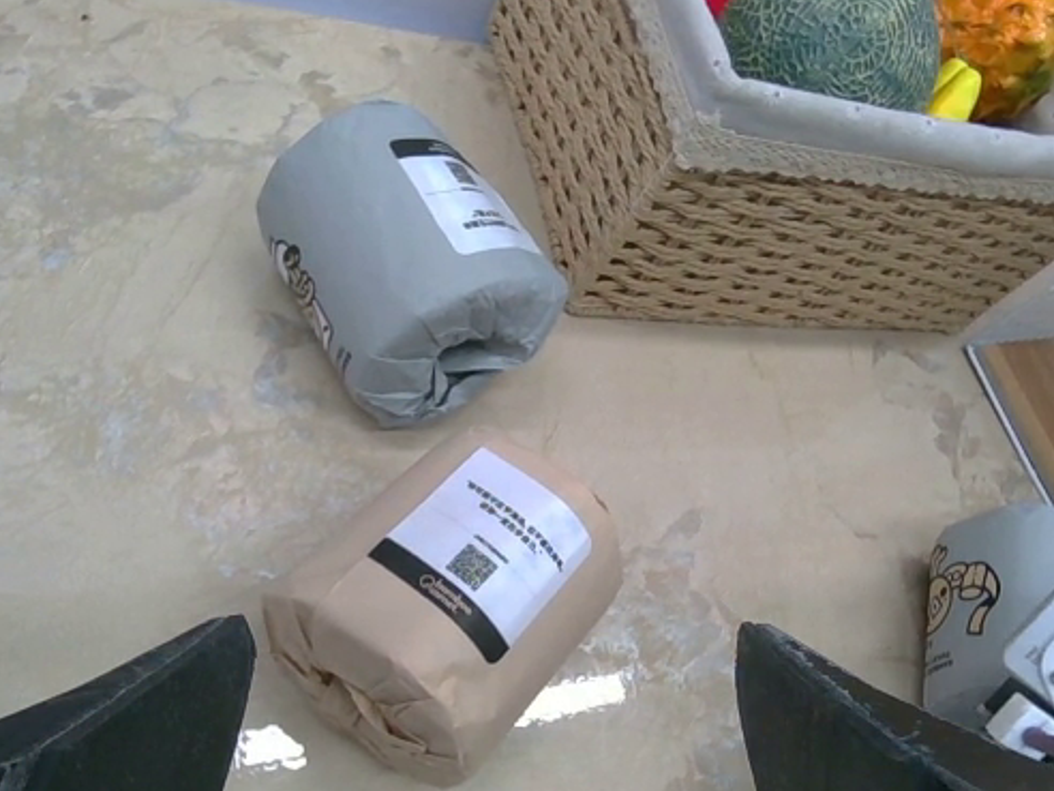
**On the screen, to get to the green fruit at pixel column 849, row 39, which vertical direction does the grey paper towel roll need to take?**
up

**Is the grey paper towel roll narrow enough to fit between gripper fingers that open to 20 centimetres? Yes or no?**
yes

**Which way along the image's horizontal axis does the green fruit at pixel column 849, row 39 need to go to meet the grey paper towel roll? Reply with left or right.**
left

